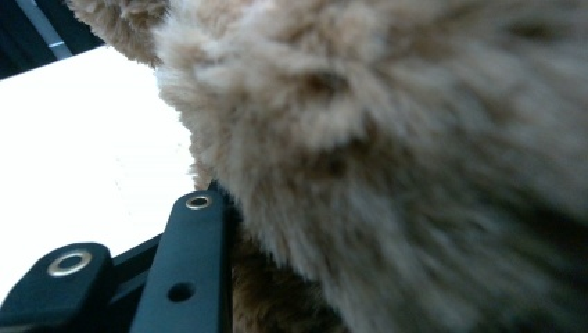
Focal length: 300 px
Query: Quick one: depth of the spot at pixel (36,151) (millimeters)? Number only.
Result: 253
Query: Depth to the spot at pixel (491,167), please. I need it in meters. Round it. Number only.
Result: 0.05
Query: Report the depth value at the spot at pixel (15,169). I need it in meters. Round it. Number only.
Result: 0.24
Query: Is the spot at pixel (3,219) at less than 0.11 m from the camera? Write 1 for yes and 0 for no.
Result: 0
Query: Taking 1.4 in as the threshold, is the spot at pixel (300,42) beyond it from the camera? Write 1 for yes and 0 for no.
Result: 1
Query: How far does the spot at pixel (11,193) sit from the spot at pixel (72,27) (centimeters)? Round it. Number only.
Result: 188
